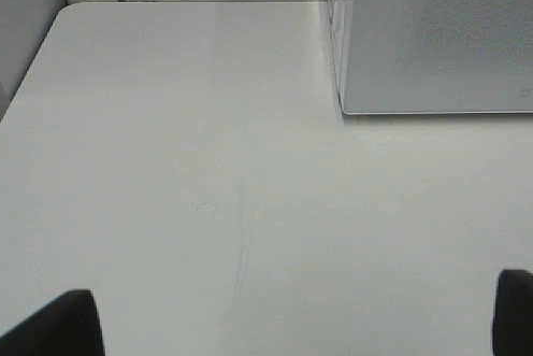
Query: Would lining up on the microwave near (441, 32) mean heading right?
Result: Yes
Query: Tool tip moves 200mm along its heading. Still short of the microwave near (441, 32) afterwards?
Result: Yes
